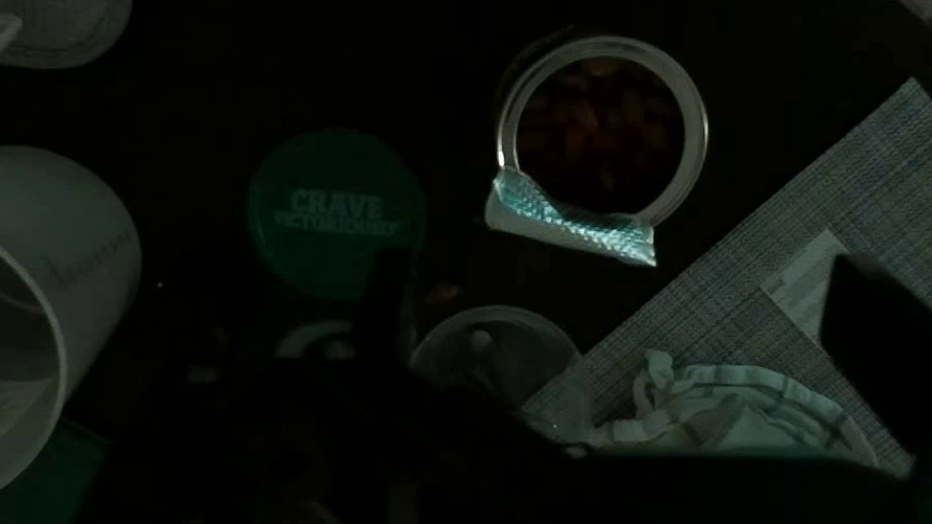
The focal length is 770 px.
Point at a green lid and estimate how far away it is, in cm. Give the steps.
Pixel: (336, 213)
Edge pixels: (267, 266), (394, 154)
Span in the image = sqrt((394 - 267)^2 + (266 - 154)^2) = 169 px
Actual span: about 8.6 cm
Depth = focal length * actual span / span in the image = 770 * 8.6 / 169 = 39.2 cm
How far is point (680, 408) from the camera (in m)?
0.394
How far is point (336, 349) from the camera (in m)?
0.117
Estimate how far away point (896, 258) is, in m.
0.394
